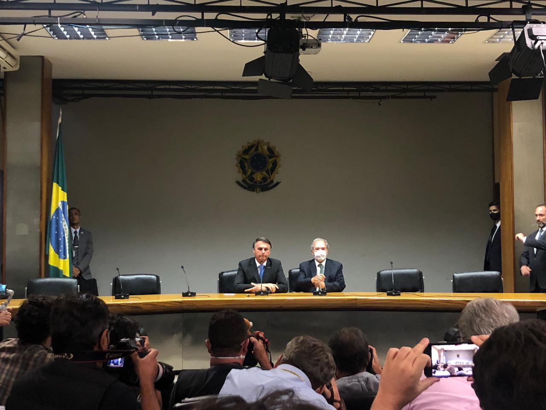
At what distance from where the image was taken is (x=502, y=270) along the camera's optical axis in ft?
24.6

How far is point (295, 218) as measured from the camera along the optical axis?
9.26 meters

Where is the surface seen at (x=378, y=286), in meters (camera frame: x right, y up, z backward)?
(1.03, -0.80, -5.82)

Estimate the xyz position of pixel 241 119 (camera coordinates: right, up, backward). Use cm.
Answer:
(-50, 133, -928)

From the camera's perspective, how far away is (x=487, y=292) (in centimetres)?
559

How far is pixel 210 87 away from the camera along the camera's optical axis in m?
8.61

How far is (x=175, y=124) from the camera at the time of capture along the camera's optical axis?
9211 mm

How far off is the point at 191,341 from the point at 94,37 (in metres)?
3.30

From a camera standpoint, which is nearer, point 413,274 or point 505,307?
point 505,307

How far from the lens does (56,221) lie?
6.88m

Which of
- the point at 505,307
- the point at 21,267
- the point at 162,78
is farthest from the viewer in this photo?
the point at 162,78

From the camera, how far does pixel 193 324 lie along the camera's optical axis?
16.6ft

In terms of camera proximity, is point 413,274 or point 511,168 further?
point 511,168

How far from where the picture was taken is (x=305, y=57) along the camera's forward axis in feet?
23.1

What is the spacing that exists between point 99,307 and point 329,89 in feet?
23.7

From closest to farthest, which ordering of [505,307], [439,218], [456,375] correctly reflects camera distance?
[456,375] < [505,307] < [439,218]

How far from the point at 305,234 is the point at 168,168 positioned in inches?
92.4

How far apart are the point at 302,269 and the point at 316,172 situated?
11.5 feet

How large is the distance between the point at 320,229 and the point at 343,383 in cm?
682

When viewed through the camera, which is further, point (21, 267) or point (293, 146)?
point (293, 146)

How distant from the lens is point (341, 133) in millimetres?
9352

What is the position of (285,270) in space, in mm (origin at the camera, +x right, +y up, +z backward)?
(187, -1002, -9172)

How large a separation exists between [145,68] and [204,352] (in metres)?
3.93
